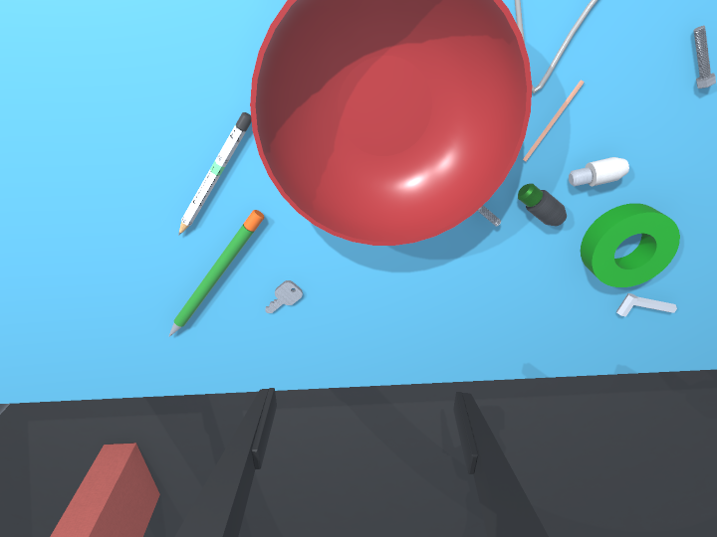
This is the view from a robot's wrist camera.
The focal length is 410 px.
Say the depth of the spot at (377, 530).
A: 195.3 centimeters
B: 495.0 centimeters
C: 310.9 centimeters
A
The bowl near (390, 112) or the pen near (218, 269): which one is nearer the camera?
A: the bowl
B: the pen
A
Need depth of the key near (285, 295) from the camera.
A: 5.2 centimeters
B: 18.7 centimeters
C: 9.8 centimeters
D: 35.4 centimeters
D
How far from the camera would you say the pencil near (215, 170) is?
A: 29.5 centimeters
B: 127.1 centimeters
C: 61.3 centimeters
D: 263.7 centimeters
A
